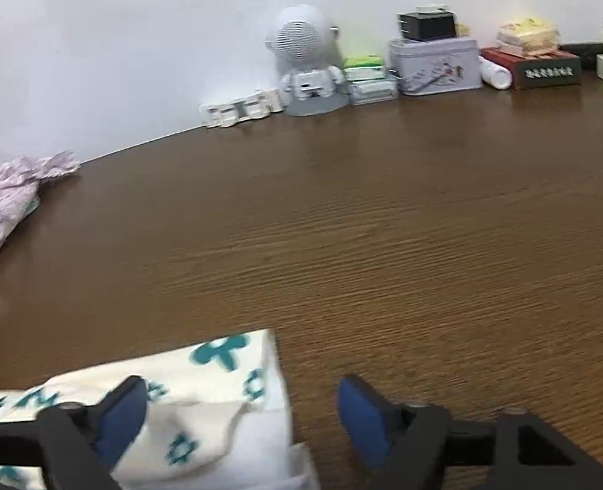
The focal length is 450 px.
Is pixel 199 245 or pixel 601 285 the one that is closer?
pixel 601 285

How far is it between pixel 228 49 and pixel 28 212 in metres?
0.332

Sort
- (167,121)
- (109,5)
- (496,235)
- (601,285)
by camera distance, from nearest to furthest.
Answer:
(601,285), (496,235), (109,5), (167,121)

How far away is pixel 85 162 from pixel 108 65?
0.152 meters

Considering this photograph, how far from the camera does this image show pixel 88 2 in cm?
50.1

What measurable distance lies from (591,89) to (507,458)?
558 mm

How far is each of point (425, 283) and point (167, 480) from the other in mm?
159

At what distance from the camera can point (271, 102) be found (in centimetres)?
55.9

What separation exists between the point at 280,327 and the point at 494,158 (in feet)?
0.759

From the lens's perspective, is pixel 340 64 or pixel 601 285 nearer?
pixel 601 285

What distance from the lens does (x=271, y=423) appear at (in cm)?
15.6

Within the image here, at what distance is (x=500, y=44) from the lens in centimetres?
52.2

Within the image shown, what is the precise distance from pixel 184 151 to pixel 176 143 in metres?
0.042

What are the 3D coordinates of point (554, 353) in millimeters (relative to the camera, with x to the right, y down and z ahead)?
(115, 46, 174)

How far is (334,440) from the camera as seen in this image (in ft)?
0.540

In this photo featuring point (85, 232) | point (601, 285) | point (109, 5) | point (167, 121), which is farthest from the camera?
point (167, 121)

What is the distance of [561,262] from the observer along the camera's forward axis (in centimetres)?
22.1

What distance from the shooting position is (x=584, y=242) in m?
0.230

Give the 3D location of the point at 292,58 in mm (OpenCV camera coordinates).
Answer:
(-7, -223, 505)

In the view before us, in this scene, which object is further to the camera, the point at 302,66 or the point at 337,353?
the point at 302,66

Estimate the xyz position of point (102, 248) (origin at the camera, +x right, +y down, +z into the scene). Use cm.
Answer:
(-16.7, 0.1, 35.2)

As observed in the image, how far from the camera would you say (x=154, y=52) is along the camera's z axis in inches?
21.61

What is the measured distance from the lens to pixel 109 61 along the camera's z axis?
0.549 meters
